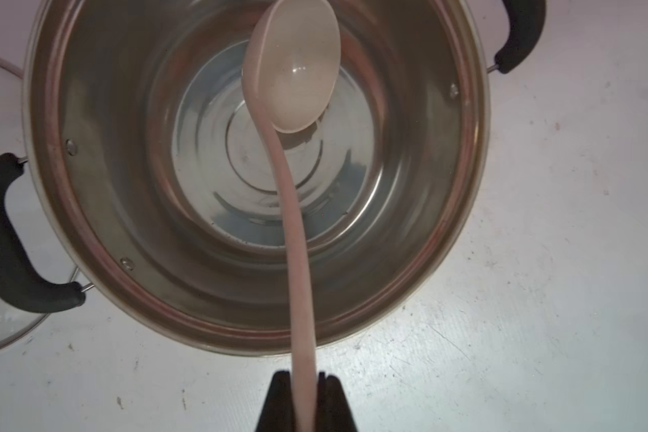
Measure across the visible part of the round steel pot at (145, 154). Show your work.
Physical size ≈ 26.3 cm
Edge pixels: (25, 127), (487, 127)
Size in the image = 487 − 25 = 462 px
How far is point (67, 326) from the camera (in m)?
0.303
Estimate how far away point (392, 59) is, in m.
0.271
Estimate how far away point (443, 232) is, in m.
0.209
